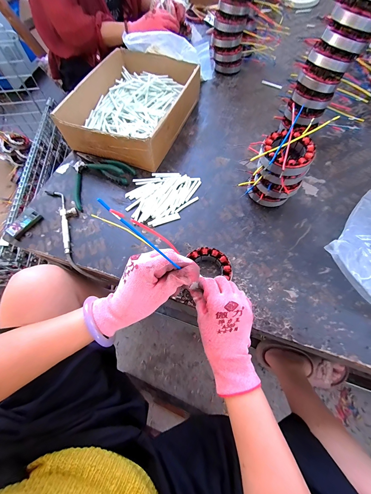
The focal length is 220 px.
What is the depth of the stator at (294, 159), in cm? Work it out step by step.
Edge pixels: (261, 151), (315, 151)
Actual span ≈ 9.3 cm
Span in pixels = 315 - 261 = 54 px
Distance from the camera = focal length · actual span / span in pixels = 220 · 9.3 / 54 = 37.9 cm
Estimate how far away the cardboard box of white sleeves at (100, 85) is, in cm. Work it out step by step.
Edge pixels: (58, 104), (177, 138)
Actual span ≈ 31.8 cm
Span in pixels = √((177 - 58)² + (138 - 104)²) = 124 px
Distance from the camera = focal length · actual span / span in pixels = 220 · 31.8 / 124 = 56.4 cm
